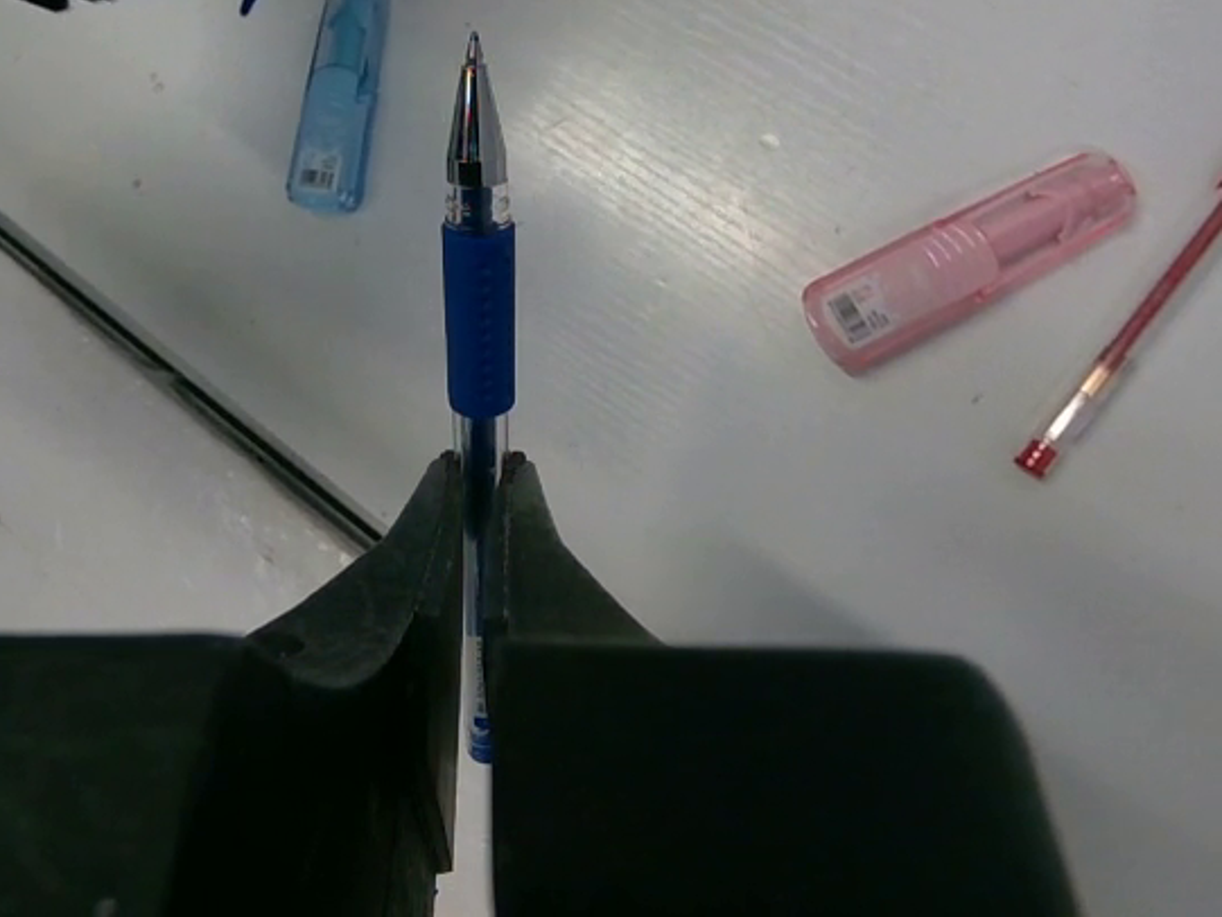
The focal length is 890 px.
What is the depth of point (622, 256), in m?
0.274
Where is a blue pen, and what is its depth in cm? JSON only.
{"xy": [479, 263], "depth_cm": 12.4}
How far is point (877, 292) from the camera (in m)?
0.236
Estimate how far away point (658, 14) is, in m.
0.273
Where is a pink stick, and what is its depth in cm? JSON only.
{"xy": [970, 258], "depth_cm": 23.0}
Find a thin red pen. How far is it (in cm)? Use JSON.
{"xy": [1121, 348], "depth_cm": 22.4}
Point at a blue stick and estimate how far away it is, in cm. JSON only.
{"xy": [337, 116], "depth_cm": 29.9}
